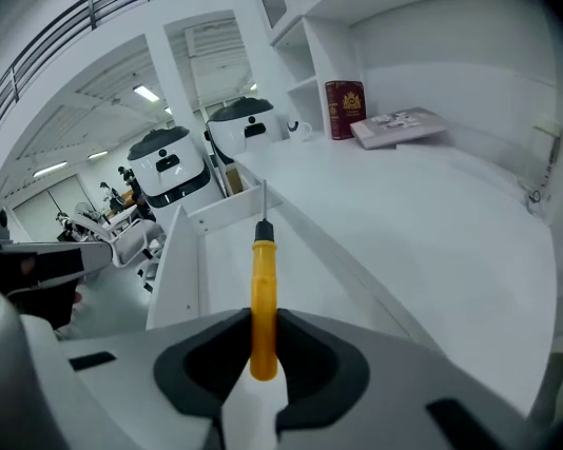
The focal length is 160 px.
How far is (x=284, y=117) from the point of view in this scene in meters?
1.297

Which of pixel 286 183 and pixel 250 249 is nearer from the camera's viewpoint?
pixel 286 183

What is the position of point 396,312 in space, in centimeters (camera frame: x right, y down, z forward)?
(9.5, 6.9, 10.6)

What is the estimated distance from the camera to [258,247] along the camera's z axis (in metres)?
0.117

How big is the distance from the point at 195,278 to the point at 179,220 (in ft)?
0.494

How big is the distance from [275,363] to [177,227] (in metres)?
0.338

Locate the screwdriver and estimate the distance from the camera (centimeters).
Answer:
(261, 277), 10.7 centimeters

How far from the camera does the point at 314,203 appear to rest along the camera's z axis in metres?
0.227

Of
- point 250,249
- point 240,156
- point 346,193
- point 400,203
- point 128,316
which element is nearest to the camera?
point 400,203

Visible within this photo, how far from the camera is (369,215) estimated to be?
0.186 m

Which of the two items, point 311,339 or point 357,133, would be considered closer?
point 311,339

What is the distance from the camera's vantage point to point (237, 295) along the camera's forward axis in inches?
10.64

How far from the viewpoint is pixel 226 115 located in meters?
0.959

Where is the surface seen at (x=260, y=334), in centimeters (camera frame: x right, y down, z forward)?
(-1.3, 7.4, 9.4)

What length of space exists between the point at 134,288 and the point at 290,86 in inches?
97.61

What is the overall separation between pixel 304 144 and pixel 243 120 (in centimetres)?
67.5

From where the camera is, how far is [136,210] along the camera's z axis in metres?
1.831

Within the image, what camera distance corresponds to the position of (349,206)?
0.209 meters
